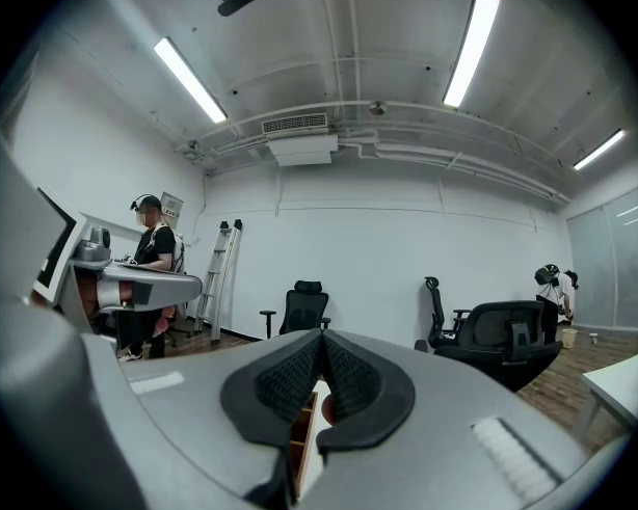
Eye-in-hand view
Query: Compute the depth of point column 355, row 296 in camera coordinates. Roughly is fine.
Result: 649 cm
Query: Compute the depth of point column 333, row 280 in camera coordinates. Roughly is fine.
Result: 680 cm
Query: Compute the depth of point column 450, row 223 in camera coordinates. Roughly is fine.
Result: 615 cm
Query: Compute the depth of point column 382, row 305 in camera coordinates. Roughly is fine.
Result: 620 cm
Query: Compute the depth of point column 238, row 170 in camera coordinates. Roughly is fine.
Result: 906 cm
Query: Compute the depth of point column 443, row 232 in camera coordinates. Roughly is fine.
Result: 617 cm
